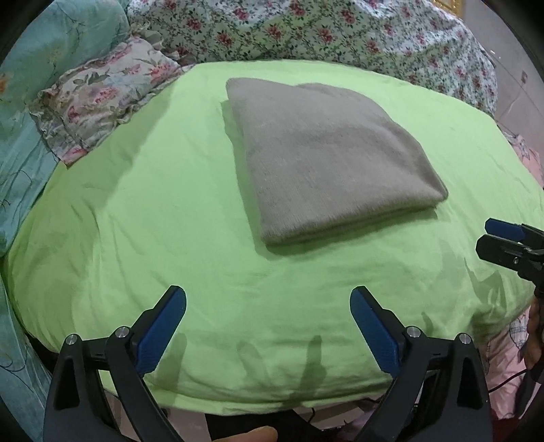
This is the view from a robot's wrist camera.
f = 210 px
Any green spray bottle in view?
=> nope
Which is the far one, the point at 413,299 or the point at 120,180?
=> point at 120,180
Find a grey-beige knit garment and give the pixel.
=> 326,159
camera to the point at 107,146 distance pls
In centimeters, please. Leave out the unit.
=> 31.2
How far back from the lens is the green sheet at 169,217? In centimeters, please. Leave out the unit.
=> 20.9
